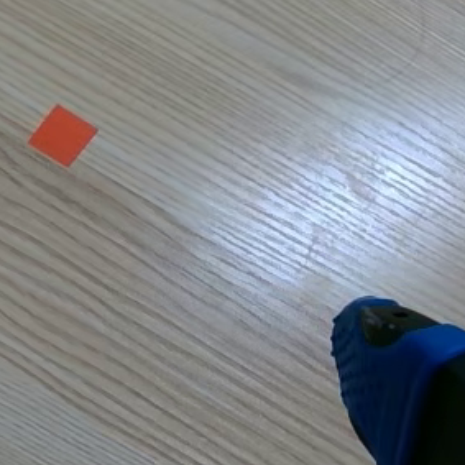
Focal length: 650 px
The small orange-red square measures 21mm across.
